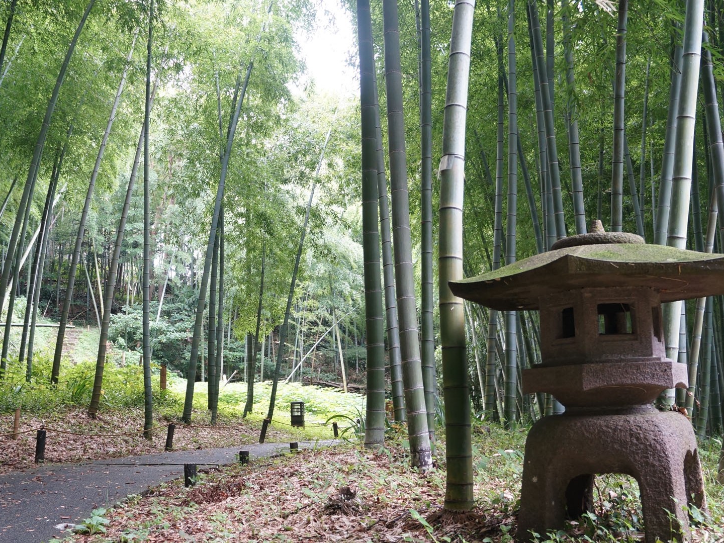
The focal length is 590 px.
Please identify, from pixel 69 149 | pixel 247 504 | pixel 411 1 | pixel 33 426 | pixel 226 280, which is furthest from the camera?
pixel 226 280

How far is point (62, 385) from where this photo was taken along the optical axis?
9.79 m

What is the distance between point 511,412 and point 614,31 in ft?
12.0

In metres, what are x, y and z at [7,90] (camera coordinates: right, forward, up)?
(-4.68, 7.66, 2.40)

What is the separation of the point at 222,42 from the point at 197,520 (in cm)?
763

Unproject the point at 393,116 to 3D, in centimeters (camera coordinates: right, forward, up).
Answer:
(21, 390, 102)

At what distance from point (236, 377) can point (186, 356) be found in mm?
2261

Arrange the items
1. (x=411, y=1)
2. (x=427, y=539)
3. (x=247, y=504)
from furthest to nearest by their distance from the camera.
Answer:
(x=411, y=1) → (x=247, y=504) → (x=427, y=539)

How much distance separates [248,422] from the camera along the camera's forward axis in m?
11.6

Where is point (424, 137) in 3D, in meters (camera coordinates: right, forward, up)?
(0.39, 3.73, 0.85)

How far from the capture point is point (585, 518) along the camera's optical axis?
7.71 ft

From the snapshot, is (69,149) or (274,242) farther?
(274,242)

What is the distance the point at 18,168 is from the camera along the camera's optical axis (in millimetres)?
9303

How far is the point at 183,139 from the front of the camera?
1028 cm

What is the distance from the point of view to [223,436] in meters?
9.51

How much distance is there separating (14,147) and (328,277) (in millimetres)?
10296

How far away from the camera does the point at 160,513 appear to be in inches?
158

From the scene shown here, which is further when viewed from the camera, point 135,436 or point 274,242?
point 274,242

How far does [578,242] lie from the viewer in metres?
2.43

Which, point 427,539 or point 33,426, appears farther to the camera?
point 33,426

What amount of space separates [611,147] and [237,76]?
6115 millimetres

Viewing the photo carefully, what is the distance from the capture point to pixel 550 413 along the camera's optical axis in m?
4.81

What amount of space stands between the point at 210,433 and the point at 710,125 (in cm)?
829
